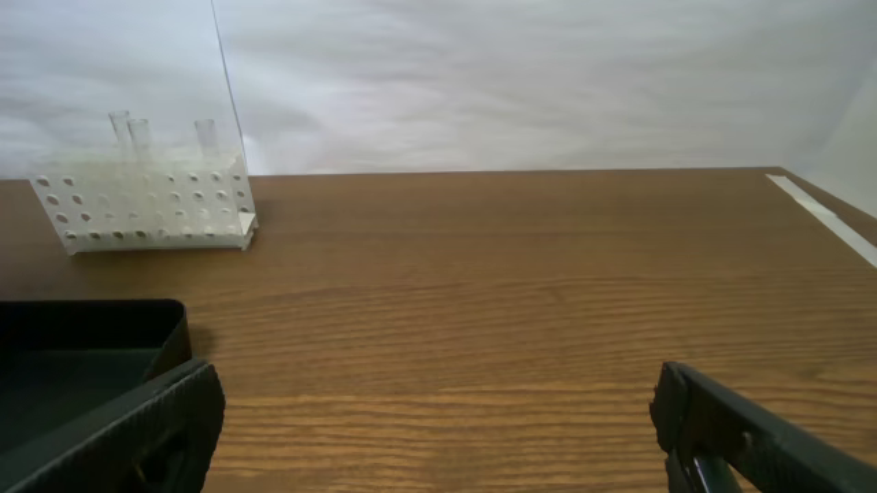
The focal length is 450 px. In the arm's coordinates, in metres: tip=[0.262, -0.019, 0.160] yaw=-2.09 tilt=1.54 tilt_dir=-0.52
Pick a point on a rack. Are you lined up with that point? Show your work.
Rack: pixel (144, 206)
Where the gripper would land if it went straight down: below the image
Error right in the image ≈ -0.291 m
Error up in the image ≈ 0.324 m
Image right, in the arm's axes = (cos(yaw), sin(yaw)) = (cos(-2.09), sin(-2.09)) = (-0.496, -0.868)
Image up, in the arm's axes = (-sin(yaw), cos(yaw)) = (0.868, -0.496)
Move = error right · image right + error up · image up = -0.291 · (-0.496, -0.868) + 0.324 · (0.868, -0.496) = (0.426, 0.092) m
Target = tip + move = (0.262, -0.019) + (0.426, 0.092) = (0.688, 0.073) m
Distance to move = √(0.426² + 0.092²) = 0.436 m
Lined up (within 0.02 m)? 0.436 ≥ 0.02, so no
